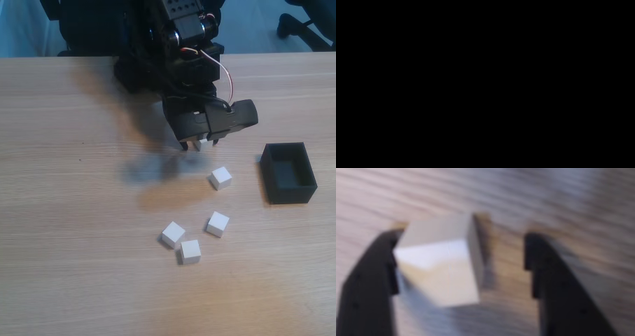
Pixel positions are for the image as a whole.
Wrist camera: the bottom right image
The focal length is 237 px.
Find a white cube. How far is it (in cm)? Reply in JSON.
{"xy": [444, 259], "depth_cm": 9.4}
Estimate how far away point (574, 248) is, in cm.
11.0
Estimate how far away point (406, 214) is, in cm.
10.9
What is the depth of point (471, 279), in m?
0.097
